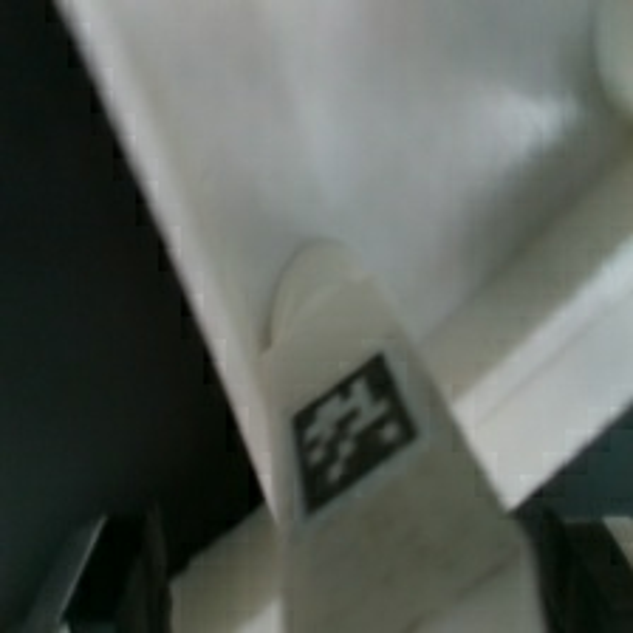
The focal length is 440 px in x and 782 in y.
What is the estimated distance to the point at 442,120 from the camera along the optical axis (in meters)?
0.138

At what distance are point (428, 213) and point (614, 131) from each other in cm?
6.4

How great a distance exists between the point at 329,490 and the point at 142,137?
62 millimetres

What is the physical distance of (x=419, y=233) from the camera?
0.144m

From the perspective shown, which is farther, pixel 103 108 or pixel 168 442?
pixel 168 442

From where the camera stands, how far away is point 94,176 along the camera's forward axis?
0.413 ft

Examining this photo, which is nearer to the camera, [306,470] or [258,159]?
[306,470]

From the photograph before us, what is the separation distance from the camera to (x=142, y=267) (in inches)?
5.23

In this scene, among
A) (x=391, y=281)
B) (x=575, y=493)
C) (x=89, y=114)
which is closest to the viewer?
(x=89, y=114)

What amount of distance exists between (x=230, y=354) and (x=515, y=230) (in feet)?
0.317

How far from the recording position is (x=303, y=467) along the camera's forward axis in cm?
8.1

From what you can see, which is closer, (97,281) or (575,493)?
(97,281)

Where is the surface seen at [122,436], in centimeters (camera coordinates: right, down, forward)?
(-6.3, 2.2, 14.2)

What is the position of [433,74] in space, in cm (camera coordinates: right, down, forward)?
(3.4, -4.0, 13.4)

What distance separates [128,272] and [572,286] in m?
0.129

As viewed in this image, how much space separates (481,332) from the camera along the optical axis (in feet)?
0.450

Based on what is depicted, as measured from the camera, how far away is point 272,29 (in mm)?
125

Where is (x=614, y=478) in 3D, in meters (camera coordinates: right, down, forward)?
(0.116, 0.037, 0.176)

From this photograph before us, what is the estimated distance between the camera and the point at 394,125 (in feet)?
0.445

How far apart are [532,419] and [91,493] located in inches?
5.40

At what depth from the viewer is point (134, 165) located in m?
0.127

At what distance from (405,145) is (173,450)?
0.092 meters

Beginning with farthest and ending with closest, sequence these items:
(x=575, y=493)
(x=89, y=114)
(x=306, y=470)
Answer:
(x=575, y=493)
(x=89, y=114)
(x=306, y=470)
